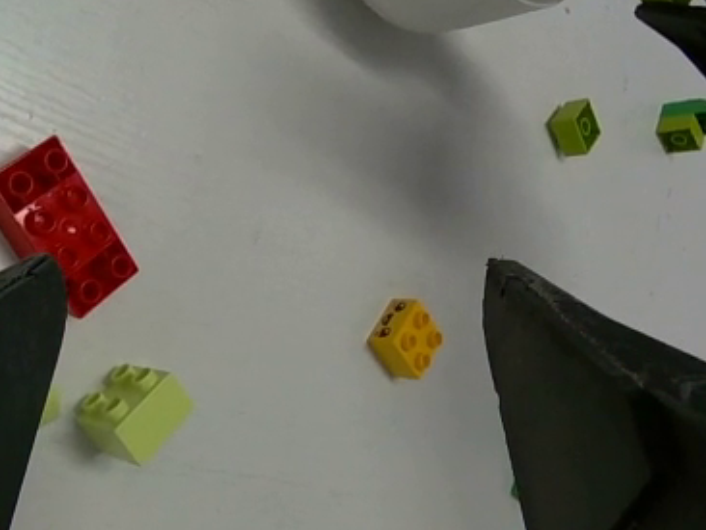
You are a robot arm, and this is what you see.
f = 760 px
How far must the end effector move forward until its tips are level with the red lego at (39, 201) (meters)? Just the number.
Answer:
0.090
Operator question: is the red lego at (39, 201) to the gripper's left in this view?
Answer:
Yes
